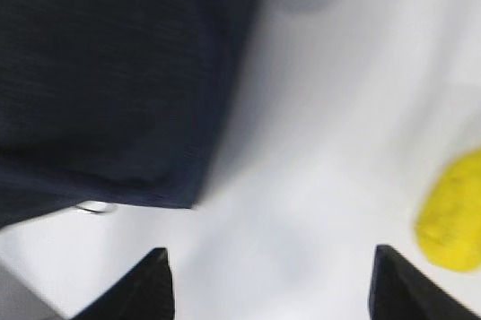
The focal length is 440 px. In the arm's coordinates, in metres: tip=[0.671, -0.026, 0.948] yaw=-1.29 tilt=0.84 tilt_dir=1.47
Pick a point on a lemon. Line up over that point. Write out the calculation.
Lemon: at (477, 205)
Going straight down, the gripper lands at: (463, 207)
Gap right in the picture ≈ 0.007 m
Gap up in the picture ≈ 0.002 m
Picture right, in the arm's axes = (cos(yaw), sin(yaw)) = (cos(-1.29), sin(-1.29)) = (0.277, -0.961)
Picture up, in the arm's axes = (-sin(yaw), cos(yaw)) = (0.961, 0.277)
Move = gap right × picture right + gap up × picture up = 0.007 × (0.277, -0.961) + 0.002 × (0.961, 0.277) = (0.004, -0.006) m
Target = tip + move = (0.671, -0.026) + (0.004, -0.006) = (0.675, -0.032) m
Length of the move = √(0.004² + (-0.006)²) = 0.007 m
Lined up before moving (within 0.02 m)? 0.007 < 0.02, so yes
